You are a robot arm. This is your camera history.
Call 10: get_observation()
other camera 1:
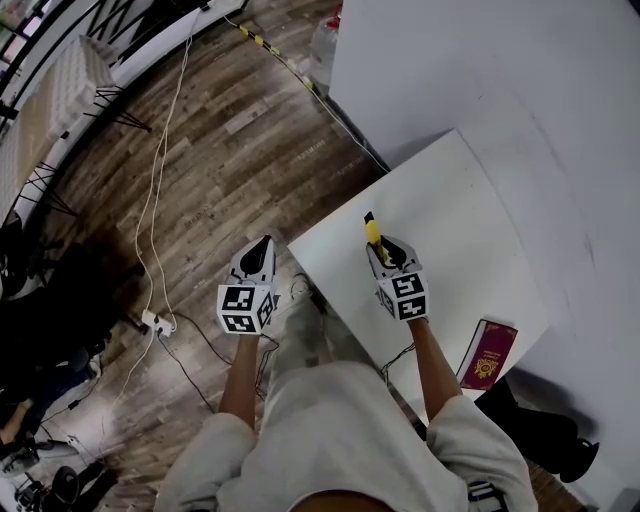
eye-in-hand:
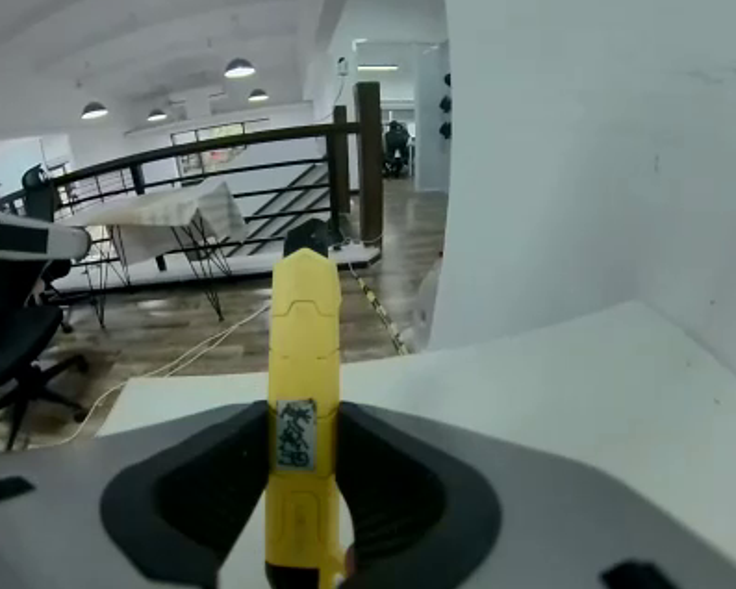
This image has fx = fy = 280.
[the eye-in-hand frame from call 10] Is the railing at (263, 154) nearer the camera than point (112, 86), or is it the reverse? railing at (263, 154)
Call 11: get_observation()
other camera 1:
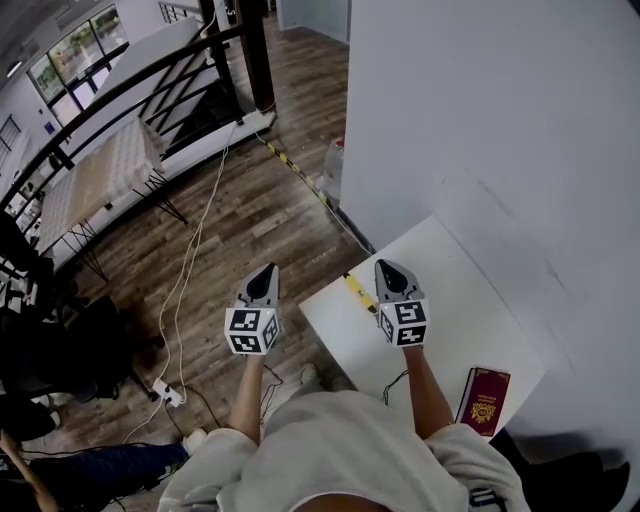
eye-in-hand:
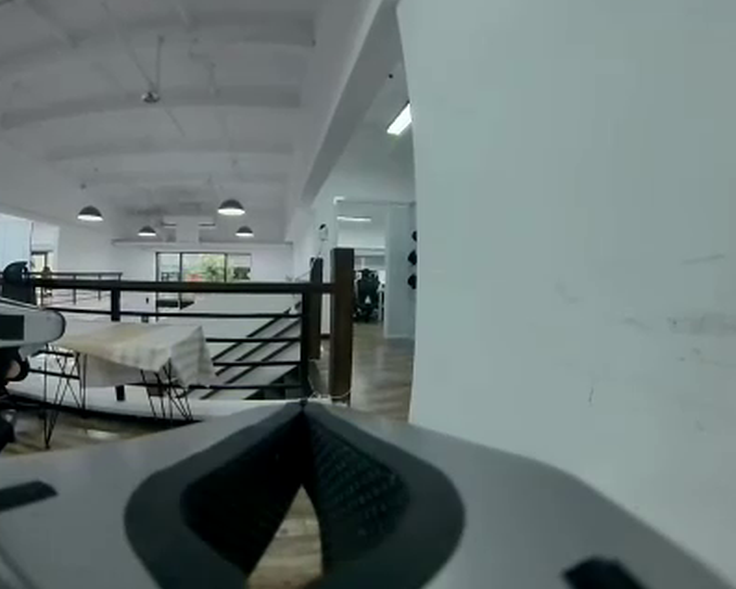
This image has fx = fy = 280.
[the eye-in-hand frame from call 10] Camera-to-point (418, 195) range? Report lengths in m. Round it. 4.4
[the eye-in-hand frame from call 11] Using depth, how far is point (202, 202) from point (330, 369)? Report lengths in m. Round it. 4.4
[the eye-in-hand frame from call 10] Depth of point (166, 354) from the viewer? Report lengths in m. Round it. 1.3
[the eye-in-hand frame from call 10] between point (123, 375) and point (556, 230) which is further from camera point (123, 375)
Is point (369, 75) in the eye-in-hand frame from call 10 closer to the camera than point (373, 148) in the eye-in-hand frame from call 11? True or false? true
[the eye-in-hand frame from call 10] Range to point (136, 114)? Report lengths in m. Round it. 3.4
